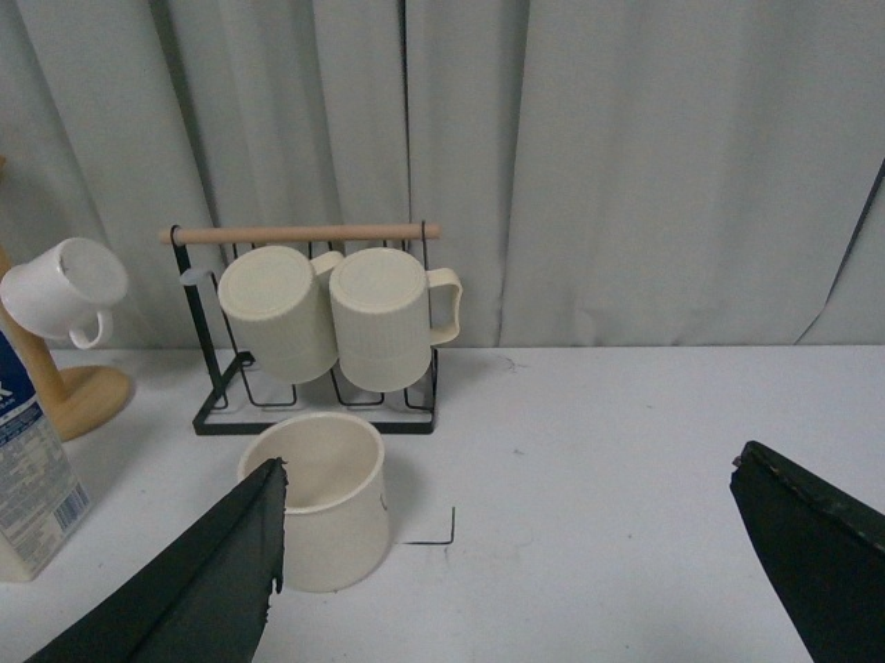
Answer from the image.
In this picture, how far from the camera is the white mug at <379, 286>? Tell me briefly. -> Looks like 41.8 centimetres.
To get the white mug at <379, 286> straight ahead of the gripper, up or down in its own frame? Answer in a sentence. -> Go down.
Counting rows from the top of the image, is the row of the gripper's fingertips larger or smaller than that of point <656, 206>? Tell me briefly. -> The row number is larger for the gripper's fingertips.
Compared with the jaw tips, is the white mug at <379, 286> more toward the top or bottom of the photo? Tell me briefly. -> The white mug at <379, 286> is nearer the top of the photo than the jaw tips.
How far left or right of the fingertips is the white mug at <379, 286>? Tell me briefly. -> Maybe 5.7 centimetres to the left.
